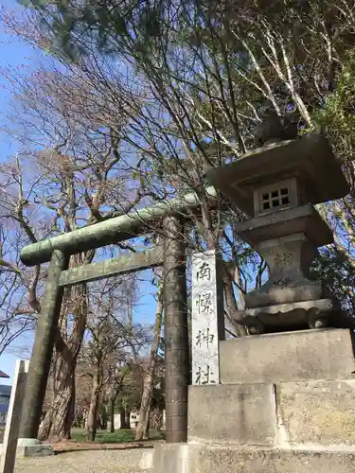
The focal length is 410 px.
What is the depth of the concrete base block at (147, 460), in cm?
623.8
